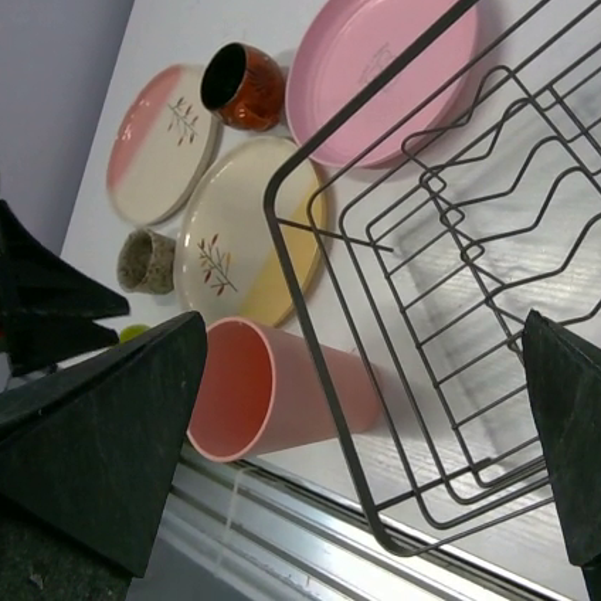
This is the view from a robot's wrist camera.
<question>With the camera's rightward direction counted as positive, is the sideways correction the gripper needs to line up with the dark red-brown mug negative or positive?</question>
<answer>negative</answer>
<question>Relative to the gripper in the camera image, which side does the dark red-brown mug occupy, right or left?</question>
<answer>left</answer>
